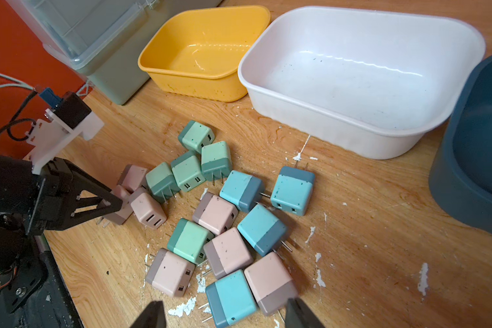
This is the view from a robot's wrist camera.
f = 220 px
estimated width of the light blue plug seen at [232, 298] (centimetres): 5
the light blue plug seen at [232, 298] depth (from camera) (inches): 9
